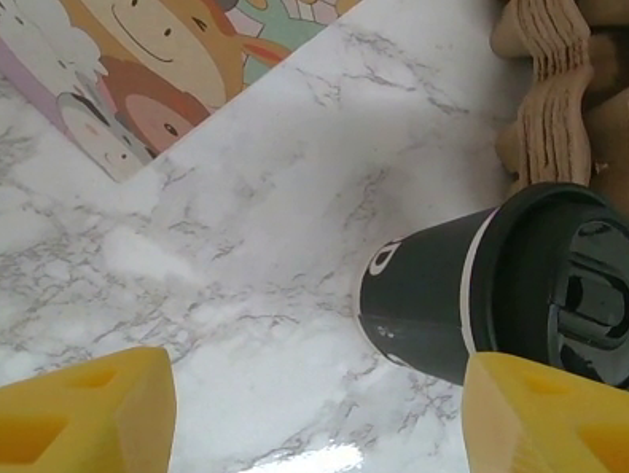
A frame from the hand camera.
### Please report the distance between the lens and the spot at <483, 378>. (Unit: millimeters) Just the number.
86

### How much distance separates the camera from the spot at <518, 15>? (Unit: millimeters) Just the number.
327

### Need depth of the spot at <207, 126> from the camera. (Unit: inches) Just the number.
11.2

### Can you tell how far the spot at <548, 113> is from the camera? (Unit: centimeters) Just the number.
30.6

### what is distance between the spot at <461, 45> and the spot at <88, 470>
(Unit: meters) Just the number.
0.348

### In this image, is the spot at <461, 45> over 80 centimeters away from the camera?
no

